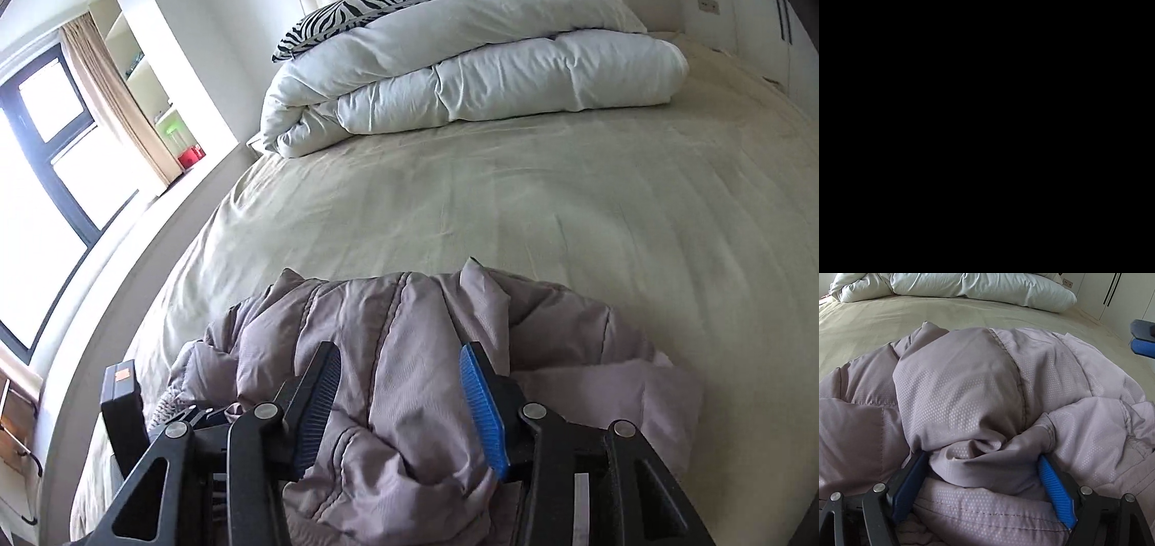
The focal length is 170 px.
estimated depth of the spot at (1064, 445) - 10.5 centimeters
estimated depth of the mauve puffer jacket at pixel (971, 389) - 9.9 centimeters
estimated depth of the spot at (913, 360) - 11.8 centimeters
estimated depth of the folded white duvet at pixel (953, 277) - 41.2 centimeters
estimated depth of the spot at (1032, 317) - 46.4 centimeters
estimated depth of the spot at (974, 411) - 9.3 centimeters
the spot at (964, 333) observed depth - 13.2 centimeters
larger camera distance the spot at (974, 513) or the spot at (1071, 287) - the spot at (1071, 287)
